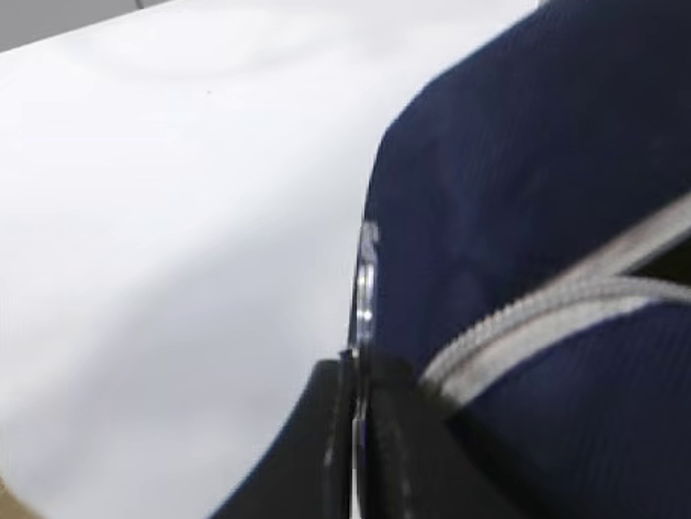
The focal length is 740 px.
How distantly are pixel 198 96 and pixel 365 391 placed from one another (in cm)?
47.9

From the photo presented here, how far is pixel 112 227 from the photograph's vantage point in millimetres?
457

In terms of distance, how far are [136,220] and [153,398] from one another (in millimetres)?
136

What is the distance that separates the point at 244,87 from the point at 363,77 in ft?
0.29

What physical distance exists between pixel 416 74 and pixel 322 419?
0.47 m

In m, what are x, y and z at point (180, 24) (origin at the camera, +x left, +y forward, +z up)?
(0.138, 0.628, 0.197)

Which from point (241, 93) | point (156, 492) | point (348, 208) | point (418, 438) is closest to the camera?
point (418, 438)

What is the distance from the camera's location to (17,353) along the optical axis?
39.6 centimetres

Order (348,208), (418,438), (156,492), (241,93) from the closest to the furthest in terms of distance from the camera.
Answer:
(418,438) → (156,492) → (348,208) → (241,93)

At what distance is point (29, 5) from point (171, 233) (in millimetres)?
814

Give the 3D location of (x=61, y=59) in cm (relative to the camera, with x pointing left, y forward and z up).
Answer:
(22.9, 60.7, 16.1)

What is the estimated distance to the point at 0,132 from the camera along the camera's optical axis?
0.54 m

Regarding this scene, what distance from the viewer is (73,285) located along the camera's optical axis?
16.79 inches

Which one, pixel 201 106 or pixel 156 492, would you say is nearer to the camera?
pixel 156 492

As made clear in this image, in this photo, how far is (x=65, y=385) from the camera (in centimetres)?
37.8

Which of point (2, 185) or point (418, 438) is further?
point (2, 185)

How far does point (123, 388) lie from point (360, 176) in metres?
0.19

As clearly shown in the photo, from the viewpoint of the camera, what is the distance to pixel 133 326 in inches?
15.73

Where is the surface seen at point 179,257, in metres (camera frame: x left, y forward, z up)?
(0.096, 0.432, 0.001)

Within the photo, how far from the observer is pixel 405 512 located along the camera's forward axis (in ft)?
0.25

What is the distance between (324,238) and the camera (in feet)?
1.41

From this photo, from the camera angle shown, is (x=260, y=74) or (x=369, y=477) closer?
(x=369, y=477)

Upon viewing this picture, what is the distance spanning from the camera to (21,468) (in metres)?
0.35
